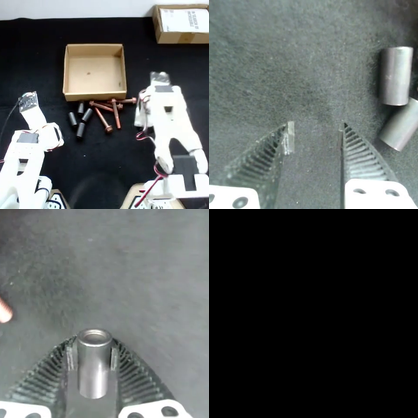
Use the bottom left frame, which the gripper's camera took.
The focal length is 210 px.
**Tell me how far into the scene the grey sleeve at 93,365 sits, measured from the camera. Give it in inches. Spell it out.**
five inches

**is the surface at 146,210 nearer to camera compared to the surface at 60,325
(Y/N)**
Y

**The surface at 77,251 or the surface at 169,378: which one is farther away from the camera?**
the surface at 169,378

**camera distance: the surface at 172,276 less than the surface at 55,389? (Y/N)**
N

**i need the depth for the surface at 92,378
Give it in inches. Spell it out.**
five inches

